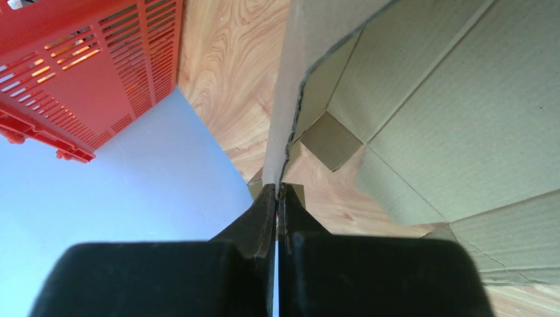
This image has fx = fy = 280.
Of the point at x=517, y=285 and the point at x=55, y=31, the point at x=55, y=31 is higher.
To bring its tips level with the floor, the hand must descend 114 mm.
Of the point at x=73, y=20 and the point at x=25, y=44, the point at x=73, y=20 is lower.
